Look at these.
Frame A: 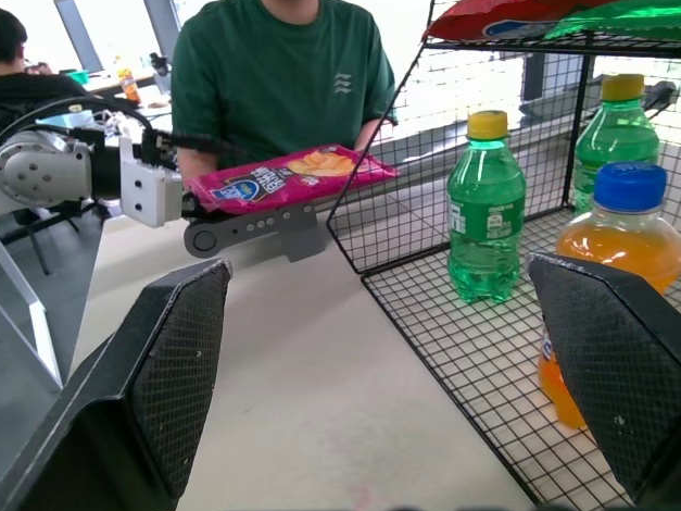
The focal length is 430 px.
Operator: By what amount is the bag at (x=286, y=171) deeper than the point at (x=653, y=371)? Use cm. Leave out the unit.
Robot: 44.2
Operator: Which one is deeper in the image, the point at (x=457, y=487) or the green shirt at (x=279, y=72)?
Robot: green shirt at (x=279, y=72)
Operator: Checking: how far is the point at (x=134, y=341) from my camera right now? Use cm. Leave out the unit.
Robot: 6.4
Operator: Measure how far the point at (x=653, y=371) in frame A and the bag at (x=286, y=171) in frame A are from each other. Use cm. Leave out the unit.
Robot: 47.1
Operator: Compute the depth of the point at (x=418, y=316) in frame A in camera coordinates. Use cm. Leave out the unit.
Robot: 38.2
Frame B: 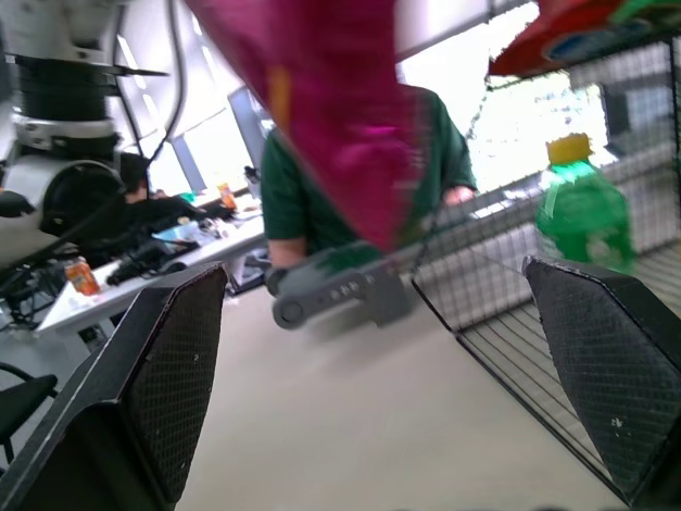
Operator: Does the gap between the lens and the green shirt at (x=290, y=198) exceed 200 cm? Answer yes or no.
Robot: No.
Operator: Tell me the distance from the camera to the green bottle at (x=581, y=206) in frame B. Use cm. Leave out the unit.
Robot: 28.3
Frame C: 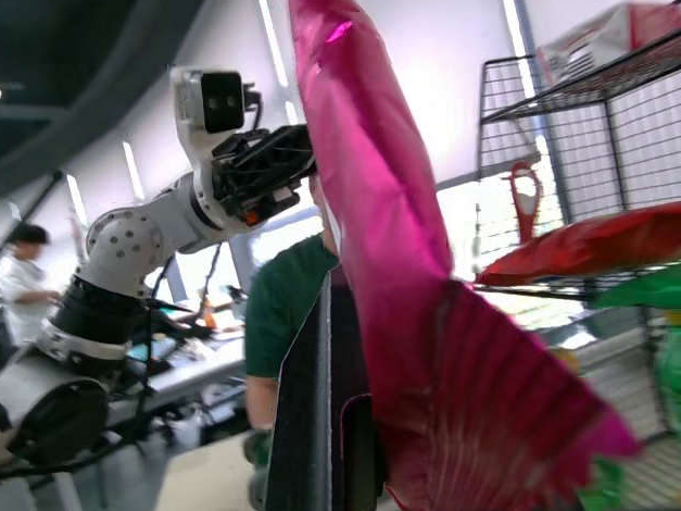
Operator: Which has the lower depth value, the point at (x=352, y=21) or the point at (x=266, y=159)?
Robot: point at (x=352, y=21)
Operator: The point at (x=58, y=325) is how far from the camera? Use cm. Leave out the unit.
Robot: 30.7
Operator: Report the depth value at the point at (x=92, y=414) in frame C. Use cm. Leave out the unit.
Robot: 30.4
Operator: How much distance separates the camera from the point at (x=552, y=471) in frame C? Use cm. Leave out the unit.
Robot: 5.0
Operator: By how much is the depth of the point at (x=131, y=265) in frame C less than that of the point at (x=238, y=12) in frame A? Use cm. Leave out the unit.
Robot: 46.5
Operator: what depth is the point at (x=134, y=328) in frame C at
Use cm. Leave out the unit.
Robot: 33.1
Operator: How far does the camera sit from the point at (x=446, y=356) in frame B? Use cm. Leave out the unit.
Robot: 39.7
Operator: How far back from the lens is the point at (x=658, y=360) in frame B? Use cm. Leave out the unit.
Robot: 6.1
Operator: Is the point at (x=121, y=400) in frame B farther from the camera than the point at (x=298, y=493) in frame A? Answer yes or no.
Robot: No.
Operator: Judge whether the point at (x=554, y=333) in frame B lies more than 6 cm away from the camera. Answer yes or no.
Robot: Yes.
